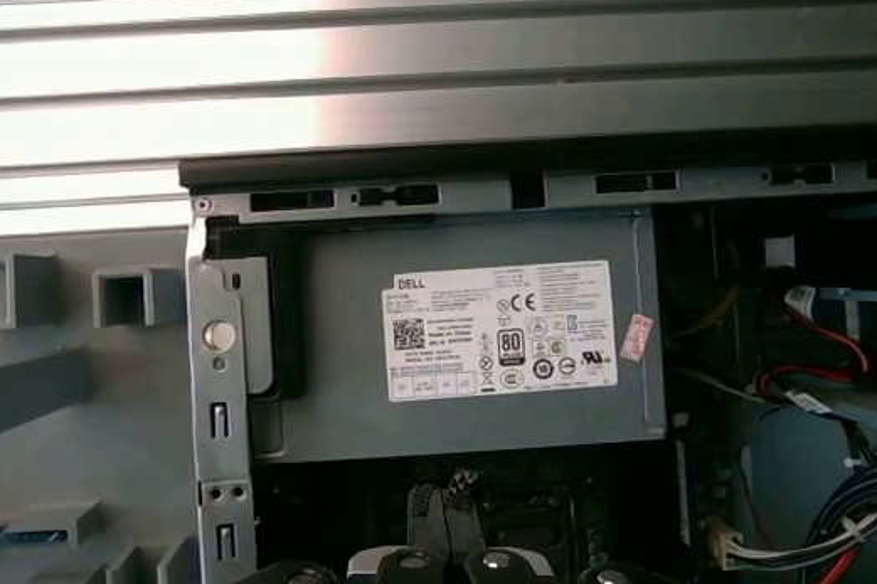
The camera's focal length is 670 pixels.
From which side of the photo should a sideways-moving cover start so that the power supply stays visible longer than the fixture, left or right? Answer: left
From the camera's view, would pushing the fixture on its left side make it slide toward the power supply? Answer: yes
